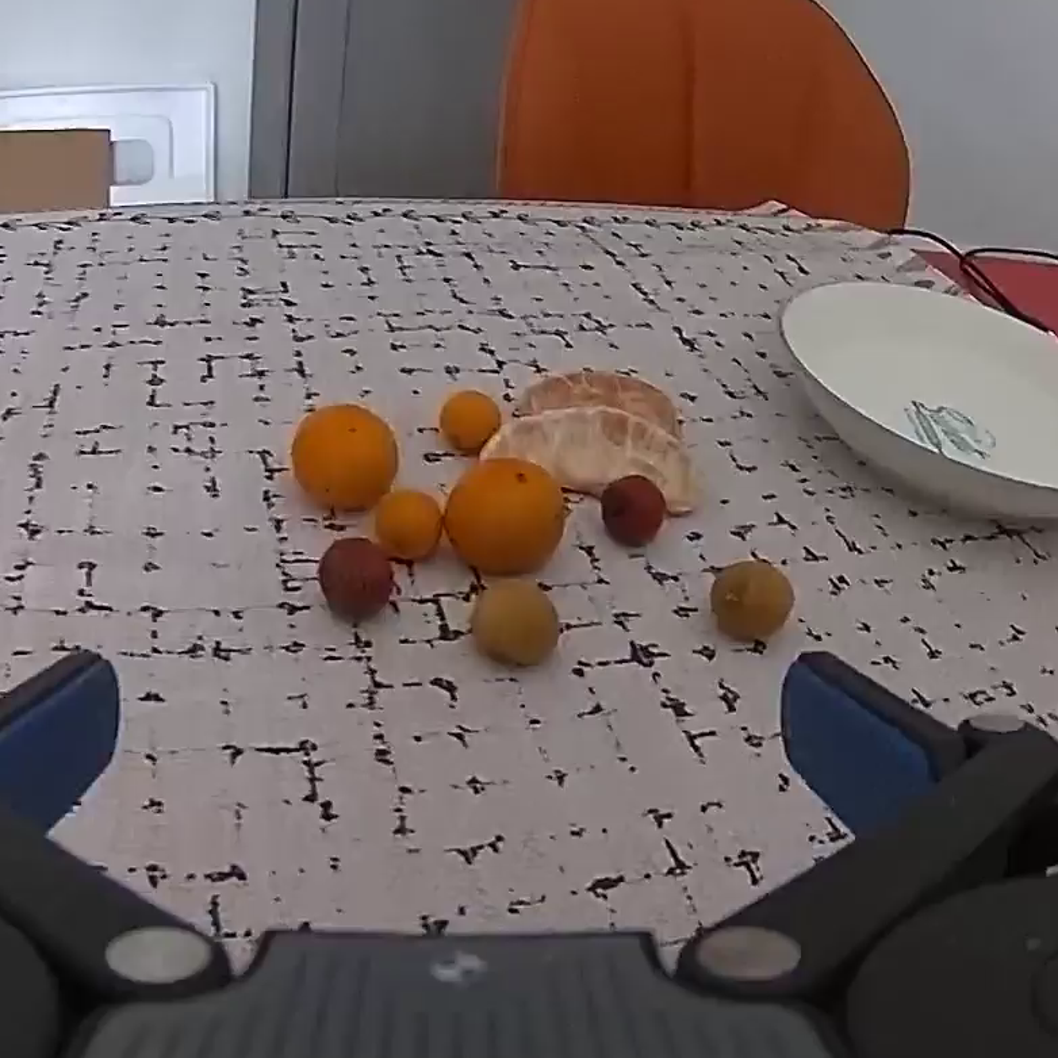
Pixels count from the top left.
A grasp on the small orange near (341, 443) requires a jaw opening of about 1.5 inches.
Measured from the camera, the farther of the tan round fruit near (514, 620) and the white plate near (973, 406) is the white plate.
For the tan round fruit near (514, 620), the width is 1.0 inches.
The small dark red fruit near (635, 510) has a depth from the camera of 14.2 inches.
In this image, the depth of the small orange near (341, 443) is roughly 13.9 inches.
